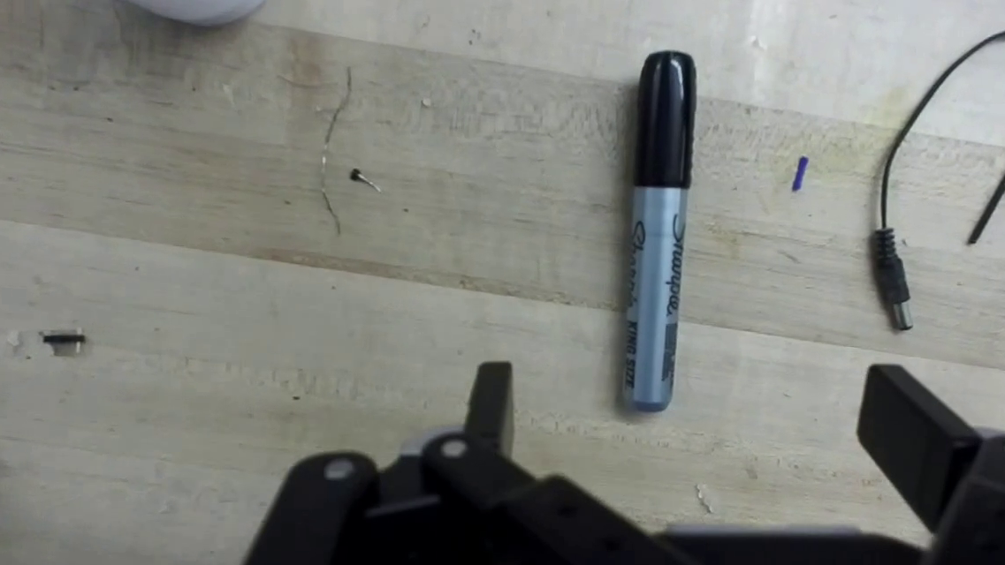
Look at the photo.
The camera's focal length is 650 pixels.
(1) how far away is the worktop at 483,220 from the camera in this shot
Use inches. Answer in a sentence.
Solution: In this image, the depth of the worktop at 483,220 is roughly 10.5 in.
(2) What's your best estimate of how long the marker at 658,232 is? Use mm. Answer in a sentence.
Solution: The estimate for the length of the marker at 658,232 is 138 mm.
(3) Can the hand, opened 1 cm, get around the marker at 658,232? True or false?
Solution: false
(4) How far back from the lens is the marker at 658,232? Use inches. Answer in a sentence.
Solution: The marker at 658,232 has a depth from the camera of 9.7 in.
